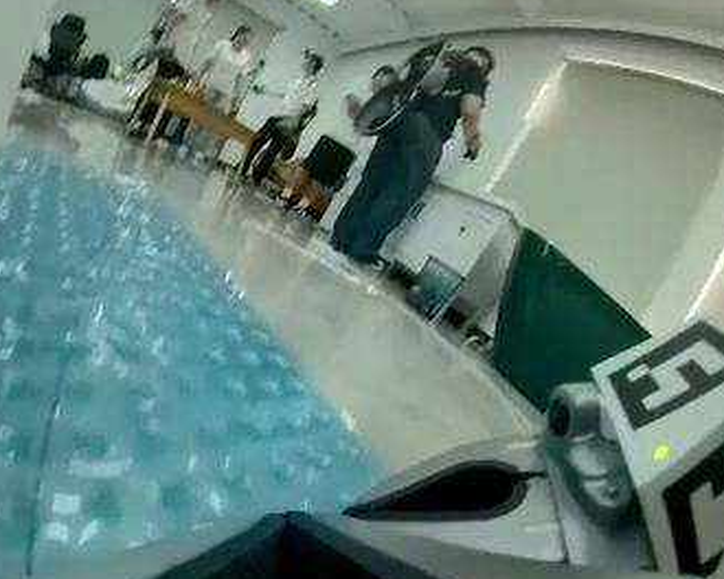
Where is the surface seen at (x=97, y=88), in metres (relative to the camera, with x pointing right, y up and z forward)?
(-3.422, 3.062, 3.505)

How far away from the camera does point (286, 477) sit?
0.701ft

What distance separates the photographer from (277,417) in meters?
0.27

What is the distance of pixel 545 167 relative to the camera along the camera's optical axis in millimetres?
2695

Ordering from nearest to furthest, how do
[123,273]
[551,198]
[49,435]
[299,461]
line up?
[49,435], [299,461], [123,273], [551,198]

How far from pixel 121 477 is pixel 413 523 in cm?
15.5

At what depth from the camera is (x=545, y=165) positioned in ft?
8.85

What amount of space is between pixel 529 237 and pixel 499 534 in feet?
5.95

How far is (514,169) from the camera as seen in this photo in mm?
2856

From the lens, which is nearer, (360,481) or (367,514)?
(367,514)

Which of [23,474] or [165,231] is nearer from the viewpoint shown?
[23,474]

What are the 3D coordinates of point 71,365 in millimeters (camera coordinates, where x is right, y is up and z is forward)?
(-194, -44, 165)

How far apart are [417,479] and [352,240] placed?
2.02 m

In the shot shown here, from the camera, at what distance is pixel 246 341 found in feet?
1.17

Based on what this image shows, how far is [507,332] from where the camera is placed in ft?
5.60

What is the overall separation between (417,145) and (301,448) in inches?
74.76

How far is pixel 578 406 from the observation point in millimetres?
132

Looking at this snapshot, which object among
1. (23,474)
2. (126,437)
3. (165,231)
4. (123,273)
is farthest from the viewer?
(165,231)

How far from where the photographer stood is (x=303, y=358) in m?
0.41

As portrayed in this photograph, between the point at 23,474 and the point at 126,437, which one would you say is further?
the point at 126,437

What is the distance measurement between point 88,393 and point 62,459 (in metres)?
0.06

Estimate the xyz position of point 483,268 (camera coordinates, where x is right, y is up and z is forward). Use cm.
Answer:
(79.2, 14.6, 222.4)

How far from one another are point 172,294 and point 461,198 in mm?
2199
